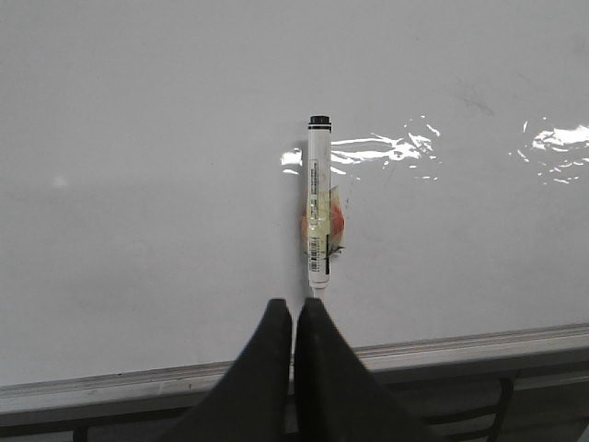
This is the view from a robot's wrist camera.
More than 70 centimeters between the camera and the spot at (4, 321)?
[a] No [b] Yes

a

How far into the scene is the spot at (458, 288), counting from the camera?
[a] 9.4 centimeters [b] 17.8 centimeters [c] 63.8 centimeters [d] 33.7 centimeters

d

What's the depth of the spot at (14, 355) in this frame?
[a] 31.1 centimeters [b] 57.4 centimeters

a

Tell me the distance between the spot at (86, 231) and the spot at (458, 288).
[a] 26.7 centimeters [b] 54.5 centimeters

a

